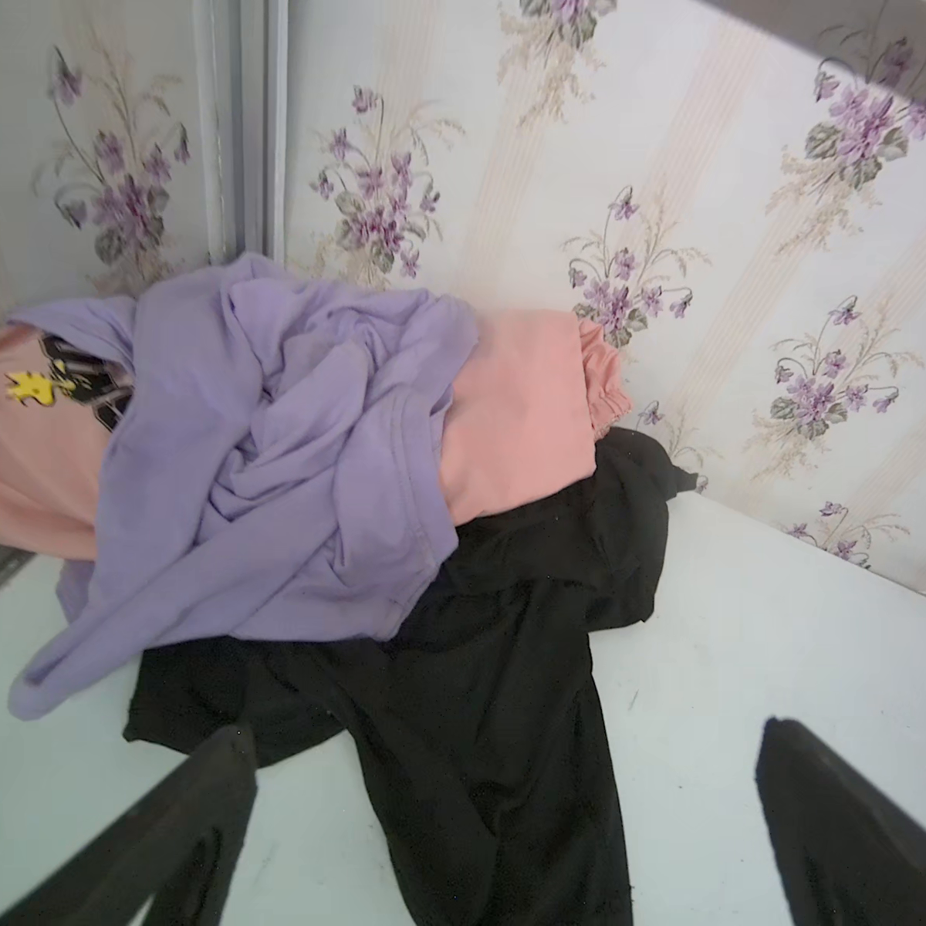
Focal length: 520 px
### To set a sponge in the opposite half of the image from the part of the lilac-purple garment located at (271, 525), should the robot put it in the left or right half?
Right.

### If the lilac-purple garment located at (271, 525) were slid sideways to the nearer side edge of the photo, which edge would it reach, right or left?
Left.

